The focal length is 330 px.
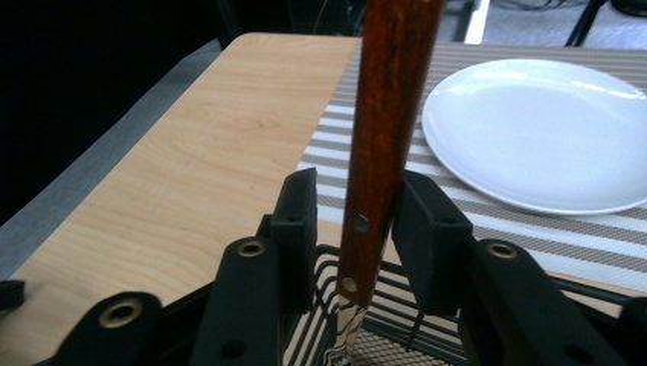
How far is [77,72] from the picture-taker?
3.245 ft

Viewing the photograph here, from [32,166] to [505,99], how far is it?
1.179m

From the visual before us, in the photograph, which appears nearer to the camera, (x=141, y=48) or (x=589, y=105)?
(x=589, y=105)

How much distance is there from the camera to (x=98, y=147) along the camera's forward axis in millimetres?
1370

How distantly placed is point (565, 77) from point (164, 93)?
160.8cm

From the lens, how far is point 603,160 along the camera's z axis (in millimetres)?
275

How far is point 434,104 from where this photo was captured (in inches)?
13.16

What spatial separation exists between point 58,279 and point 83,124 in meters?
0.958

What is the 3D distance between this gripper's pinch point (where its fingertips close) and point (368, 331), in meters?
0.144

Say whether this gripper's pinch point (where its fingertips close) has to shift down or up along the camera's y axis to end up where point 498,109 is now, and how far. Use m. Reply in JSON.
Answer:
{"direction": "up", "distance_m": 0.081}

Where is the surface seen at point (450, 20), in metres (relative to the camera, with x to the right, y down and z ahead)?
(0.639, -0.811, 1.648)

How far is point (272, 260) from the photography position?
0.220 ft

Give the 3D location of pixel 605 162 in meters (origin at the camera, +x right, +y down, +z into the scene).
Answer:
(0.235, -0.017, 0.274)

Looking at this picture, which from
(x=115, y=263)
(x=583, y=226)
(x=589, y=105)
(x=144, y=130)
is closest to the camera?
(x=583, y=226)

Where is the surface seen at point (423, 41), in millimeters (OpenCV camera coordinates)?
(18, -25, 59)

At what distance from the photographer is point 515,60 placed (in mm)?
357

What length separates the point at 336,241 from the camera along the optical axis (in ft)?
0.887

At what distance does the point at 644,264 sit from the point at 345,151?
0.240 metres

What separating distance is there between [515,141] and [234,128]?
29.1 centimetres

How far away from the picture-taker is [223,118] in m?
0.397

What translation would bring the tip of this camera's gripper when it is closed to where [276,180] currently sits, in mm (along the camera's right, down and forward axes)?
(-53, -8, 209)

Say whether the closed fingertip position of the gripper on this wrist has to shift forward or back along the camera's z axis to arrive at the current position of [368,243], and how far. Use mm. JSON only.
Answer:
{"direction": "back", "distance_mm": 27}

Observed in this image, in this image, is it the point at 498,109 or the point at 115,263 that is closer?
the point at 115,263

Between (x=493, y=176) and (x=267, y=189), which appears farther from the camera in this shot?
(x=267, y=189)

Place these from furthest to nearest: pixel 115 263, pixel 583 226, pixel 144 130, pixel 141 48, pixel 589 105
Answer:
pixel 144 130
pixel 141 48
pixel 589 105
pixel 115 263
pixel 583 226

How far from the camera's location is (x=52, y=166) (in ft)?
3.237

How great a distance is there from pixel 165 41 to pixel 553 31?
1643mm
